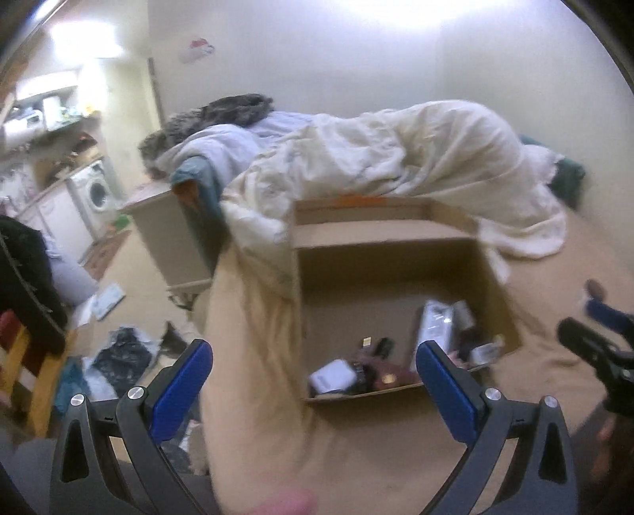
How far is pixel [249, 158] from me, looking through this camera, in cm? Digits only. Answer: 58.7
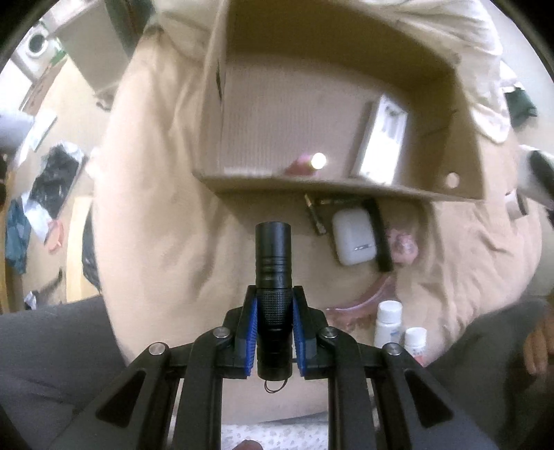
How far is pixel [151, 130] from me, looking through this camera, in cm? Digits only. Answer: 19.5
